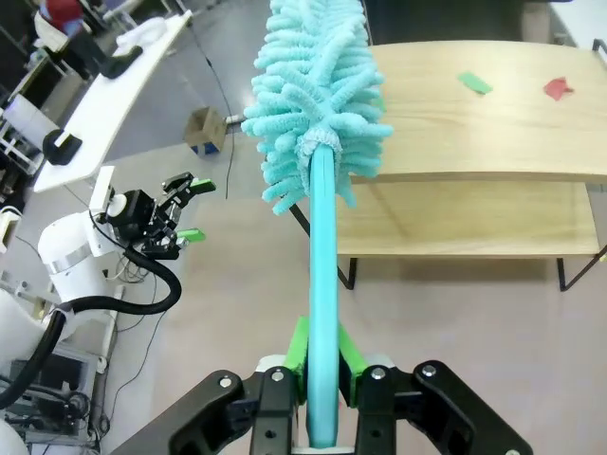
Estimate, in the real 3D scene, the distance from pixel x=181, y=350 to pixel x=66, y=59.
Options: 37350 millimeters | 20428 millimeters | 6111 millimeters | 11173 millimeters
6111 millimeters
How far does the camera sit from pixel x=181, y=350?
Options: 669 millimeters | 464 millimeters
669 millimeters
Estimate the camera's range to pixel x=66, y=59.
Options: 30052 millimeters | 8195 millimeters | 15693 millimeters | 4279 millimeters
4279 millimeters
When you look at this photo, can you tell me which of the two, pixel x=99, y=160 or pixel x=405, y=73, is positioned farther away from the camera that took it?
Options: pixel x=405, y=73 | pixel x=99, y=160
pixel x=99, y=160
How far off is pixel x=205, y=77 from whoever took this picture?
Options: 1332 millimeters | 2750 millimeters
2750 millimeters
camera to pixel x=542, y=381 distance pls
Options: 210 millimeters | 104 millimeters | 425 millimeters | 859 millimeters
425 millimeters
